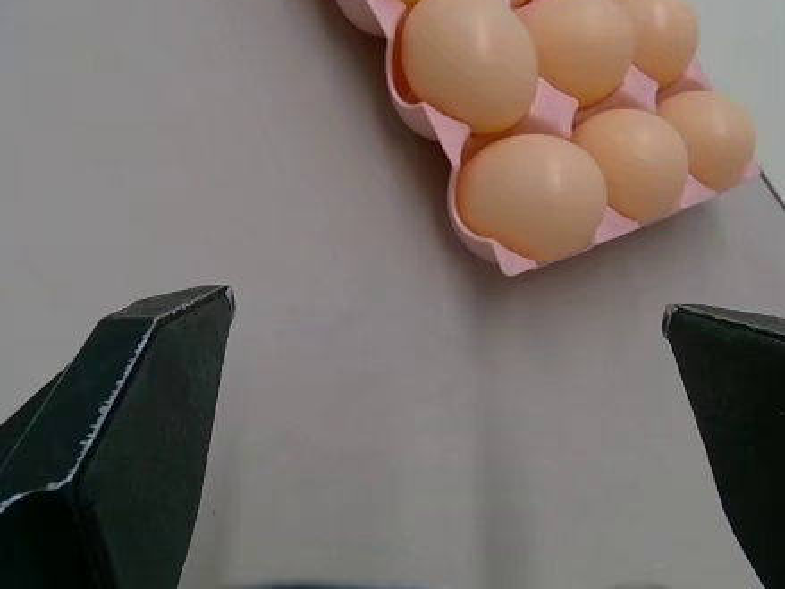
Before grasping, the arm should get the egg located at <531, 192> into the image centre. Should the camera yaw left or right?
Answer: right
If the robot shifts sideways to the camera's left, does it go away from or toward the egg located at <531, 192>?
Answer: away from
